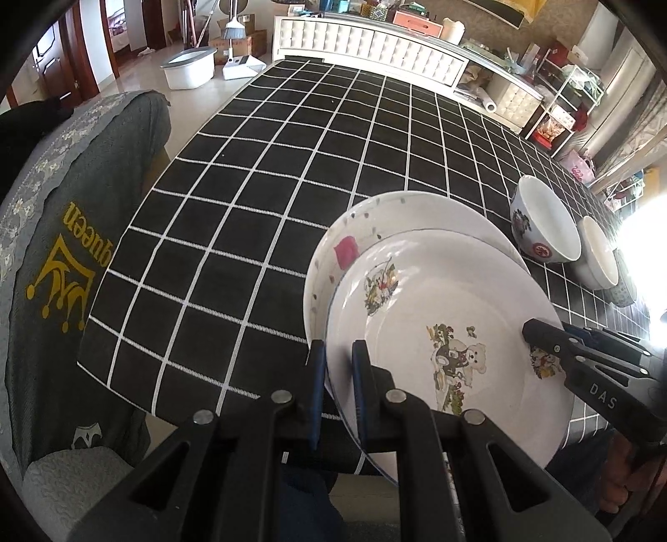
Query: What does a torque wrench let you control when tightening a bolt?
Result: It lets you control how much turning force is applied to the bolt.
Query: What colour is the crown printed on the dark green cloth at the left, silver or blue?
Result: Neither, as the crown printed on the dark cloth is yellow.
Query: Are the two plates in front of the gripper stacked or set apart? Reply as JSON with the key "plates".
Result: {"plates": "stacked"}
Query: How much farther from the camera is pixel (166, 211) than pixel (288, 359)? Round it. Tell me briefly.
Result: Measured from the camera, pixel (166, 211) sits behind pixel (288, 359) by 3cm.
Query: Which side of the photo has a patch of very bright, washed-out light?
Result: The right side has a very bright, washed-out patch of light.
Query: Please tell me the depth of the black checked tablecloth at (292, 167) as seen from the camera. Round it. Use a full sentence.
Result: Along the camera's viewing axis, the black checked tablecloth at (292, 167) is 23cm out.
